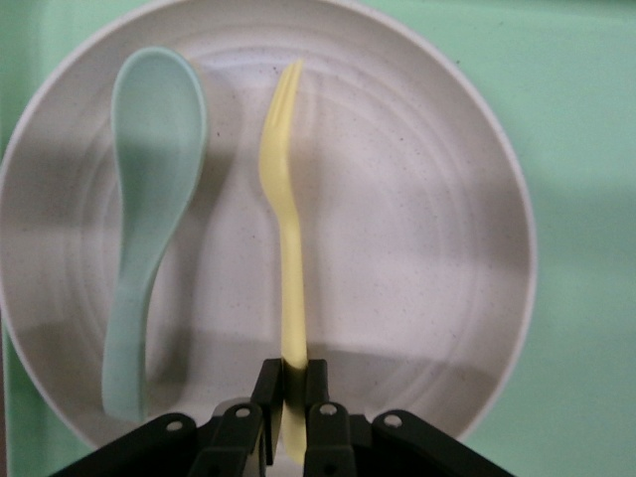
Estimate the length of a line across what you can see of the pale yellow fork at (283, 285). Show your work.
Actual size ≈ 14.9 cm
Opposite edges: (280, 77), (286, 451)
Size in the image = √((286 − 280)² + (451 − 77)²) = 374 px
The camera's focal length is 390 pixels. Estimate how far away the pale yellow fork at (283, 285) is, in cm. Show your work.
Distance = focal length × actual size / size in the image = 390 × 14.9 / 374 = 15.5 cm
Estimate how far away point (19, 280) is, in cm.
14.3
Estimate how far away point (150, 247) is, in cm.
13.7
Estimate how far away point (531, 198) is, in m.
0.153
